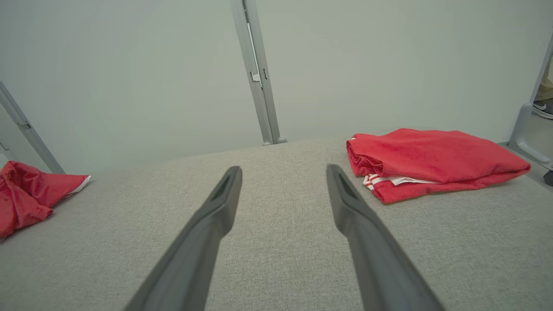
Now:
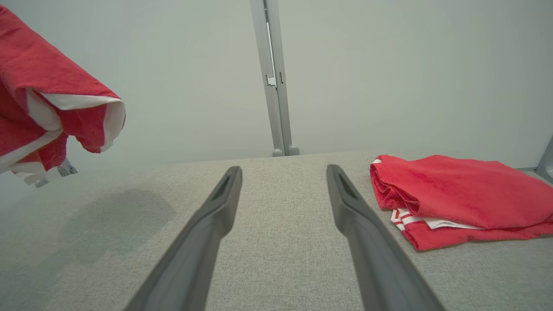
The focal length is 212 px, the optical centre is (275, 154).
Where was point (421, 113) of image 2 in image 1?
[397, 98]
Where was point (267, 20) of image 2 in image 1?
[247, 21]
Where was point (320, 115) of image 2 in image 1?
[304, 106]
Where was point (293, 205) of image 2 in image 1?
[280, 180]
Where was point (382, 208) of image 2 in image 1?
[356, 175]
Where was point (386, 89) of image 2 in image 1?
[363, 78]
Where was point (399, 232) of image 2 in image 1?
[370, 191]
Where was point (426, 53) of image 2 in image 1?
[396, 42]
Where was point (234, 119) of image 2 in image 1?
[223, 116]
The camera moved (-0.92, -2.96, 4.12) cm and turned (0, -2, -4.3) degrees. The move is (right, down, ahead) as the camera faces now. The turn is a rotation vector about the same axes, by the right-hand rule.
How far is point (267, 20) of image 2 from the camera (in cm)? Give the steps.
Same point in image 1: (247, 21)
Lens distortion: small
Corrected for the turn = (247, 21) rotated by (0, 2, 4.3) degrees = (264, 20)
Disparity in x = 264 - 267 = -3 px, too small to triangulate
Depth by eye ≈ 59.6 cm
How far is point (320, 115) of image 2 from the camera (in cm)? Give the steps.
Same point in image 1: (304, 106)
Lens distortion: small
Corrected for the turn = (304, 106) rotated by (0, 2, 4.3) degrees = (315, 108)
Disparity in y = 108 - 115 = -7 px, too small to triangulate
Depth by eye ≈ 71.4 cm
